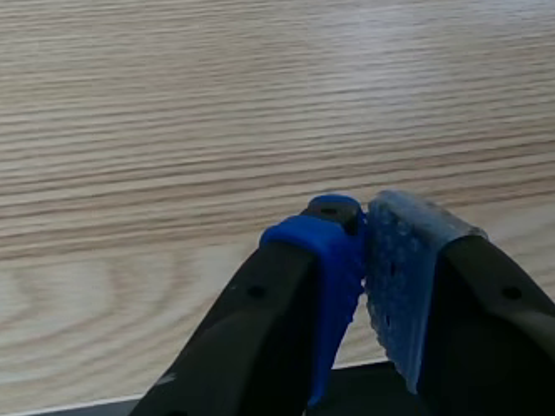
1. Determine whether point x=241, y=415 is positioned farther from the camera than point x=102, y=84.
Nope.
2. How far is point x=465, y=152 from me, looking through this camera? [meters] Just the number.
0.176
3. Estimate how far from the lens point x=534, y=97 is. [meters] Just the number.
0.179
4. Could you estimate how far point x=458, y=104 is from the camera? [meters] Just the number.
0.177
